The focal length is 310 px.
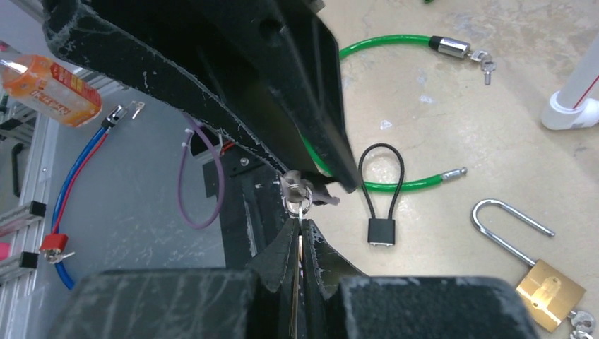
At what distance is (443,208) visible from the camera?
38.6 centimetres

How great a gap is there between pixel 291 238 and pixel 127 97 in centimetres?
72.2

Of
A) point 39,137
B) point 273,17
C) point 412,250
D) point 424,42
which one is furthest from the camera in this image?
point 39,137

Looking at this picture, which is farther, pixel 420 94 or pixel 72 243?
pixel 72 243

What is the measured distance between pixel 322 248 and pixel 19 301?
72.1cm

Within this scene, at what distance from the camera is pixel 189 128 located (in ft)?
1.89

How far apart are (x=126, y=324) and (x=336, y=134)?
118mm

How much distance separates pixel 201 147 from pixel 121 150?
0.20m

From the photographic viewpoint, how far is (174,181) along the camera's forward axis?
54.3 cm

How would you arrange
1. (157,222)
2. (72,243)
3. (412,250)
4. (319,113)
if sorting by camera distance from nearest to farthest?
(319,113), (412,250), (157,222), (72,243)

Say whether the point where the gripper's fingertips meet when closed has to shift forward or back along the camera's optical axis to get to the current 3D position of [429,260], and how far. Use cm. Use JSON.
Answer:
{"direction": "forward", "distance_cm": 22.0}

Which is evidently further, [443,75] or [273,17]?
[443,75]

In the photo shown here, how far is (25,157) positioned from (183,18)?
9.310 feet

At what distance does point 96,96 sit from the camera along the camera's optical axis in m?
0.69

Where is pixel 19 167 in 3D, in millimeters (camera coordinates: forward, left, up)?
(2149, 2026, 42)

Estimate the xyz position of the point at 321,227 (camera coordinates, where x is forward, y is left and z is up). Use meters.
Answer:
(0.430, -0.022, -0.075)

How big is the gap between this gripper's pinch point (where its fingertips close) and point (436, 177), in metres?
0.30

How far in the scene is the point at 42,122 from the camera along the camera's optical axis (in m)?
0.76

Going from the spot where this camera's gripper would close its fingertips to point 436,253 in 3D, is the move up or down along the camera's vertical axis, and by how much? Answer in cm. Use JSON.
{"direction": "down", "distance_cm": 7.0}

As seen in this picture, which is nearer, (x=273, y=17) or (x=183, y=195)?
(x=273, y=17)

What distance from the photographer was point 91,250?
1.786ft

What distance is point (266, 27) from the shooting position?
10.0 centimetres

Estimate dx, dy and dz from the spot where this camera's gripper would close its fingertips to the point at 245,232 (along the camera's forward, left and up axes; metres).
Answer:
(0.310, 0.087, -0.062)

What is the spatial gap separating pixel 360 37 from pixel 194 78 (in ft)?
1.64

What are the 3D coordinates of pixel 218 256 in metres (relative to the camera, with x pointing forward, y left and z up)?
(0.457, 0.129, -0.124)

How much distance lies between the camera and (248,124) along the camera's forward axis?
0.12m

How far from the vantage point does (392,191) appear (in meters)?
0.41
